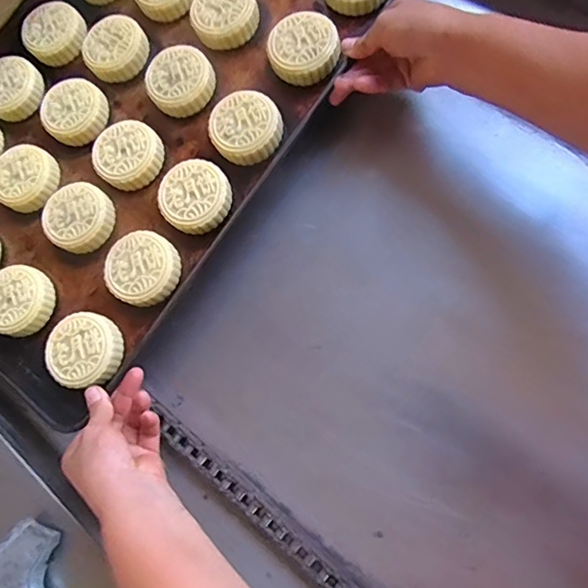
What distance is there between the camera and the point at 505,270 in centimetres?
43.9

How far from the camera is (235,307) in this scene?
1.664ft

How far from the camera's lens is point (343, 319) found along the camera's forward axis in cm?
47.7

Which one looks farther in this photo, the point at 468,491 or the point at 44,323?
the point at 44,323

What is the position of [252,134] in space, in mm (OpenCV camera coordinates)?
(-40, -155, 490)

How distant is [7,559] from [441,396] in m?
0.389

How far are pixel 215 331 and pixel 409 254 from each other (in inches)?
7.99

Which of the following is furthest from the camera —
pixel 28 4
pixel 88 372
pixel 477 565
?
pixel 28 4

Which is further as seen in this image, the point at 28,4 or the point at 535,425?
the point at 28,4

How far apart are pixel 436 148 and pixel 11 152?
44.9 centimetres

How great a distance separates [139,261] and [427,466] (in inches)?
12.66

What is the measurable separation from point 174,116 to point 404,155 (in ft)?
0.808

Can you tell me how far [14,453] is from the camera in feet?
1.534

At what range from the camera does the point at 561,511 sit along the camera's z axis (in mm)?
401

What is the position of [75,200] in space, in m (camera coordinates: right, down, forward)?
(-0.225, -0.096, 0.520)

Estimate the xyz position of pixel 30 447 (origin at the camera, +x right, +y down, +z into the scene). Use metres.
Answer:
(-0.253, 0.147, 0.486)

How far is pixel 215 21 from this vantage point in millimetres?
527

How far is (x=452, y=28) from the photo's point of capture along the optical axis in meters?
0.385

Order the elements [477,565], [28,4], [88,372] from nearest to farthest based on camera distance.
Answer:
[477,565], [88,372], [28,4]

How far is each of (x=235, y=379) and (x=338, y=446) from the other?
11.7 cm

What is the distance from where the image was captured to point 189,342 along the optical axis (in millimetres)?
506

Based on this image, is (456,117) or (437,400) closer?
(437,400)

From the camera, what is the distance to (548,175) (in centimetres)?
46.4
